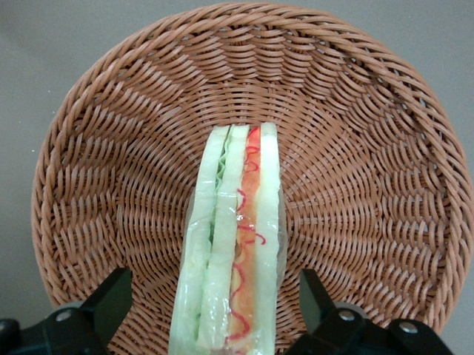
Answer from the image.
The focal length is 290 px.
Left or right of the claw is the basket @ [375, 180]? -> right
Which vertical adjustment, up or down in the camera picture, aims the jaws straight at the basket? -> up
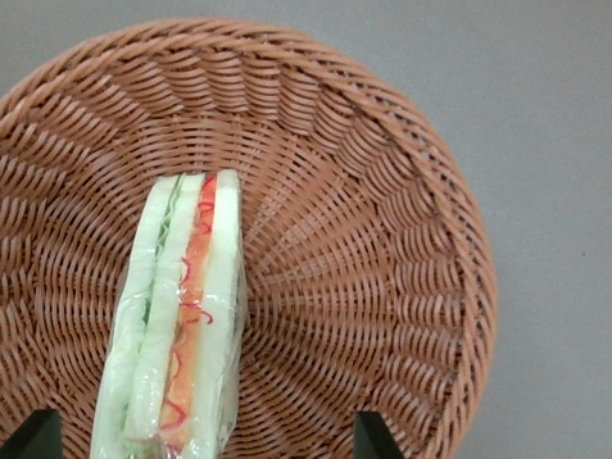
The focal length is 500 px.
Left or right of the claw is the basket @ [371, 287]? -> right
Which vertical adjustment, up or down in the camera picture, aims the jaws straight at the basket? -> up
